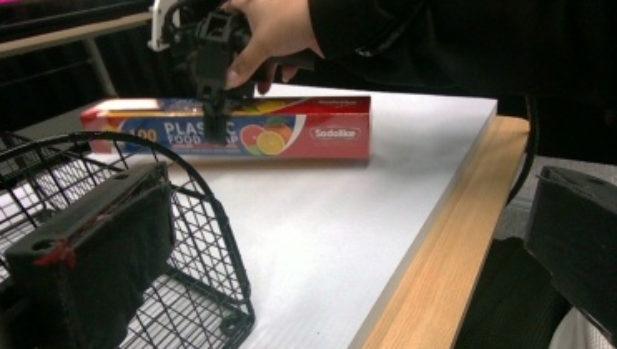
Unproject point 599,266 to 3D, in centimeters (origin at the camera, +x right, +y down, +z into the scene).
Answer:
(5.6, 1.8, 6.8)

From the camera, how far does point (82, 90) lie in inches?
51.85

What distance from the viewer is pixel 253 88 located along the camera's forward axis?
1.323 feet

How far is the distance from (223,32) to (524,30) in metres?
0.253

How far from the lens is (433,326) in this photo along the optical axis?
0.237 m

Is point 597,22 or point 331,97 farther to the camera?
point 331,97

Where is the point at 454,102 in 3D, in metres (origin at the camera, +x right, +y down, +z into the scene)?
(0.215, -0.106, 0.522)

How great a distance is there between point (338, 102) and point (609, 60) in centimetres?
22.4

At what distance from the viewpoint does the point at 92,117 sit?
16.99 inches

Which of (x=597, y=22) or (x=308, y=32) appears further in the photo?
(x=308, y=32)

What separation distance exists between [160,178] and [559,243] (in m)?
0.091

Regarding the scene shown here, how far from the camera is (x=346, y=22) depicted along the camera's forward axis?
1.016 ft

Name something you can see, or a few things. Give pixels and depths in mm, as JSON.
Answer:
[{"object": "box", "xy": [238, 128], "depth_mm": 392}, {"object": "basket", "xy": [231, 324], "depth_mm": 246}]

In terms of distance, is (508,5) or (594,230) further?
(508,5)

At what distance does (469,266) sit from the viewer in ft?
0.902

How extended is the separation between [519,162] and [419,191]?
0.135m

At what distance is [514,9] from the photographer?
0.255 meters

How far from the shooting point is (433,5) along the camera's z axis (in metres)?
0.287
